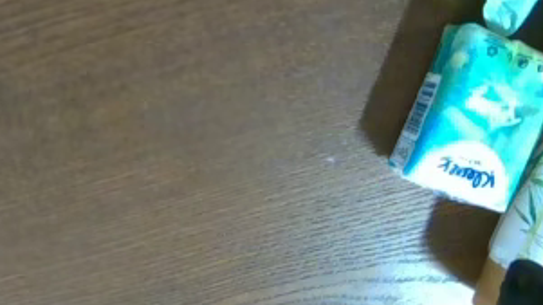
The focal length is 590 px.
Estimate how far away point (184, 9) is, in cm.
28.4
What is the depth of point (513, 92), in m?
0.262
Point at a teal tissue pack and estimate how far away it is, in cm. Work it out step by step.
Position in the image: (487, 91)
Edges: (444, 195), (510, 41)
Size in the image = sqrt((510 - 444)^2 + (195 - 41)^2) = 168 px
Actual size ≈ 7.6 cm
Depth = focal length * actual size / size in the image = 590 * 7.6 / 168 = 26.7 cm
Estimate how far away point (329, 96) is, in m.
0.290
